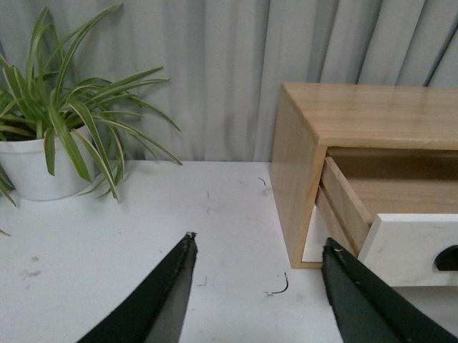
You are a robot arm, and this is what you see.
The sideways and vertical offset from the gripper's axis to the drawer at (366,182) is 18.3 centimetres to the right and 13.6 centimetres down.
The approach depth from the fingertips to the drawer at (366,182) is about 25.9 centimetres.
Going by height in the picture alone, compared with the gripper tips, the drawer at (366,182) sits higher.
